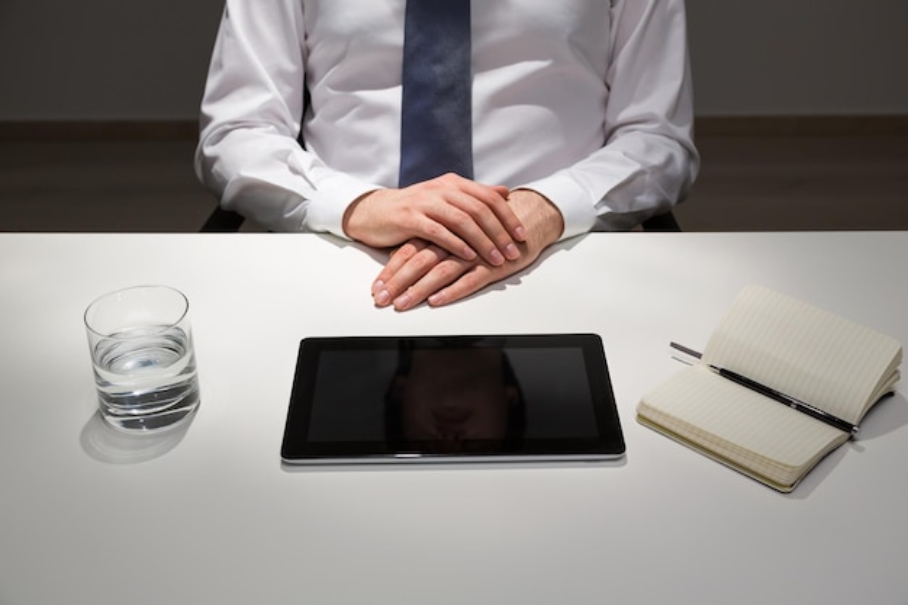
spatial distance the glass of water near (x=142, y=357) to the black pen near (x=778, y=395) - 0.5 meters
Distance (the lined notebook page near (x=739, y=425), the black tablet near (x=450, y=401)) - 0.2 meters
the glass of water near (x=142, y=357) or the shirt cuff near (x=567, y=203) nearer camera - the glass of water
